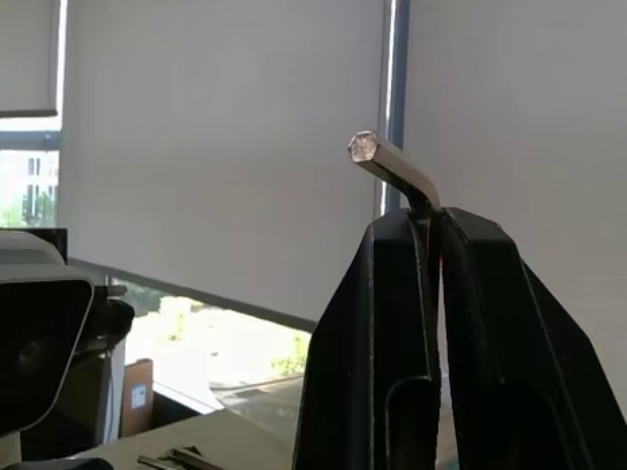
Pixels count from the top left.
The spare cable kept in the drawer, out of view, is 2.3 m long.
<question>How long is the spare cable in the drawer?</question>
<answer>2.3 m</answer>
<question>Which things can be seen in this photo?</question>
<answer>Black gripper fingers, a hex key, window blinds, a white and black device, a brown box, and a table with some metal pieces on it.</answer>
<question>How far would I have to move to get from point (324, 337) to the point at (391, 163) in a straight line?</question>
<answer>Straight line: 1.2 inches.</answer>
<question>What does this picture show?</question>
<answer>A black gripper holds a bent metal hex key upright in front of windows with pale blinds mostly pulled down.</answer>
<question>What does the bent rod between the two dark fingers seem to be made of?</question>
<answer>Shiny metal</answer>
